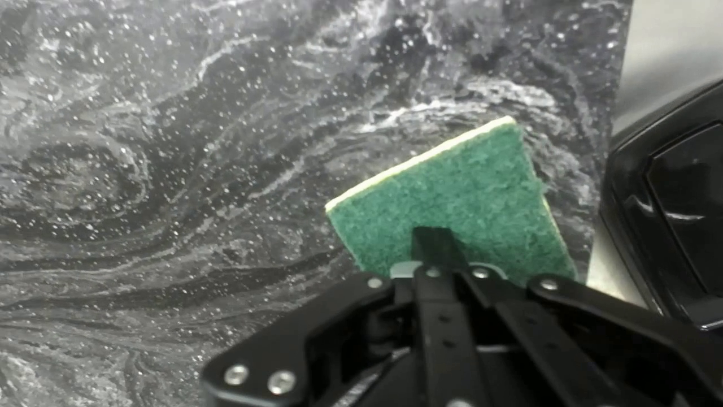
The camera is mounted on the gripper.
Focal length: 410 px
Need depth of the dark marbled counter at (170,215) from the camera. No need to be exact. 196 mm
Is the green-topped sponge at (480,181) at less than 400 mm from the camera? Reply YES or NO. YES
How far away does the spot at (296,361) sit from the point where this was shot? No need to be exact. 90 mm
